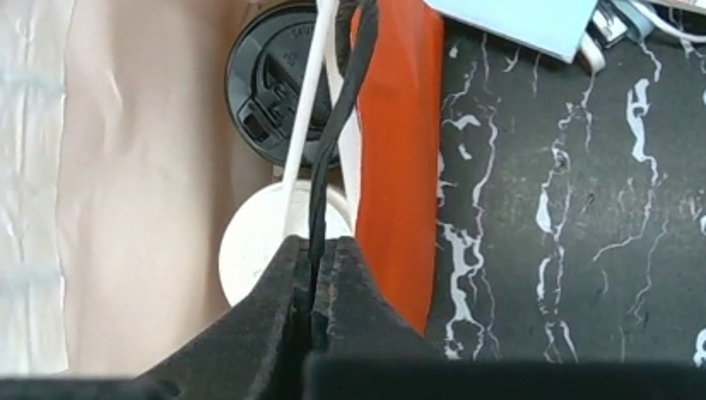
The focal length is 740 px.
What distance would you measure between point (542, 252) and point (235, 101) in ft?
0.77

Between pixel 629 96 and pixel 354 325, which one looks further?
pixel 629 96

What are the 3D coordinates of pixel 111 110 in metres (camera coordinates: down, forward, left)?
(-0.034, 0.282, 0.092)

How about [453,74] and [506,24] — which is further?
[453,74]

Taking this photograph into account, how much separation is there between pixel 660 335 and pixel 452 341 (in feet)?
0.42

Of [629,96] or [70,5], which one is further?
[629,96]

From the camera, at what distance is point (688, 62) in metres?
0.46

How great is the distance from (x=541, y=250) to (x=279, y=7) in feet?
0.79

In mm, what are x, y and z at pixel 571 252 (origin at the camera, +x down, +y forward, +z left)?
(33, 471, -138)

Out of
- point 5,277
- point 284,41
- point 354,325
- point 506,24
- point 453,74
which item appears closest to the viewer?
point 354,325

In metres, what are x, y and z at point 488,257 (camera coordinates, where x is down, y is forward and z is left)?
(0.037, 0.483, -0.087)

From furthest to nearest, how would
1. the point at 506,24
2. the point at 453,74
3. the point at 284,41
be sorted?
1. the point at 453,74
2. the point at 506,24
3. the point at 284,41

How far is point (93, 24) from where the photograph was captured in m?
0.28

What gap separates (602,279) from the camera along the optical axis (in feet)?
1.53

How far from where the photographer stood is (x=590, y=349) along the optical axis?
465 millimetres

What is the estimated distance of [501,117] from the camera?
48.6cm

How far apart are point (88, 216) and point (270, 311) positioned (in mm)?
198

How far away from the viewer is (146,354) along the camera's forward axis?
0.29 m

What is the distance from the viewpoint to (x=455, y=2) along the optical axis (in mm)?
456

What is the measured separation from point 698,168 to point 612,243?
0.229 feet

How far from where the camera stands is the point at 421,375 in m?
0.04

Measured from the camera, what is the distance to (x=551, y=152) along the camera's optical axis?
47.7cm
